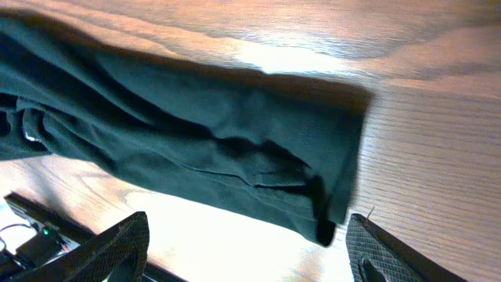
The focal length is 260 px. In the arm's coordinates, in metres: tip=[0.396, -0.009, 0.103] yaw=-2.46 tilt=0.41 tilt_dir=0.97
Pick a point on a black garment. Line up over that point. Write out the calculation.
Black garment: pixel (237, 148)
Where the gripper would land: (305, 122)
Offset right in the image ≈ -0.050 m
Offset up in the image ≈ -0.033 m
Image right, in the arm's axes = (cos(yaw), sin(yaw)) = (cos(-2.46), sin(-2.46)) = (-0.777, -0.630)
Image up, in the arm's axes = (-sin(yaw), cos(yaw)) = (0.630, -0.777)
Move = offset right × image right + offset up × image up = -0.050 × (-0.777, -0.630) + (-0.033) × (0.630, -0.777) = (0.018, 0.057) m
New position = tip + move = (0.396, -0.009) + (0.018, 0.057) = (0.414, 0.048) m
Distance to move = √(0.018² + 0.057²) = 0.060 m
Lined up to begin with (within 0.02 m)? 0.060 ≥ 0.02, so no
